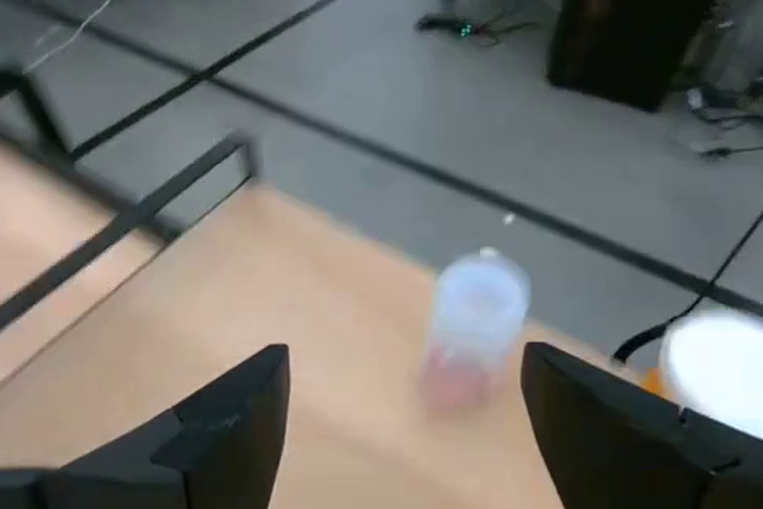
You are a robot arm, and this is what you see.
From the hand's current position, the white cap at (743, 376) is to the right.
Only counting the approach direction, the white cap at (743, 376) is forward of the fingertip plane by 4 cm.
